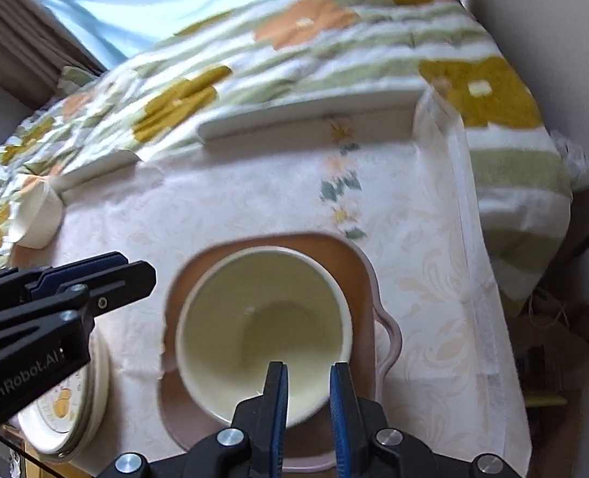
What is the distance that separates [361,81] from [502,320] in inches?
23.41

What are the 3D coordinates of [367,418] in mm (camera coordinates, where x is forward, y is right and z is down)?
(79, 20, 48)

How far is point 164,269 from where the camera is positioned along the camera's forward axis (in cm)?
31.5

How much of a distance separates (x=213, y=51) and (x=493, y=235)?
0.883 m

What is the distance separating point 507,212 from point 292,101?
1.164 feet

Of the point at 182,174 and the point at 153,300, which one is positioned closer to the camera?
the point at 153,300

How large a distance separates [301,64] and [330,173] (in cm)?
53.1

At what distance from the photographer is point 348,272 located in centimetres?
18.9

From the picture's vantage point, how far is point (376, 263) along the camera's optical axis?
252 millimetres

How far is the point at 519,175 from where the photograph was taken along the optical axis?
428 mm

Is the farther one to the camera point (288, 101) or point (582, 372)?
point (582, 372)

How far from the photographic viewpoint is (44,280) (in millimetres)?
121

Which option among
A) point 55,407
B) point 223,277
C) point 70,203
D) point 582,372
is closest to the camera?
point 223,277

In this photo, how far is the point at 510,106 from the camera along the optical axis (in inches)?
18.62

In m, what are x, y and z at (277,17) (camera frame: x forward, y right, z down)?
(0.840, -0.057, -0.677)

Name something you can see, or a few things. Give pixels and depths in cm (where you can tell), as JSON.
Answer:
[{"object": "pale yellow bowl", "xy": [262, 332]}, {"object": "small white bowl", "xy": [38, 216], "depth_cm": 37.6}, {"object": "cream floral cloth", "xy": [424, 300], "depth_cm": 22.7}]

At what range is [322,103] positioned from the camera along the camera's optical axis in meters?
0.315

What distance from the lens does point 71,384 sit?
26.5 centimetres
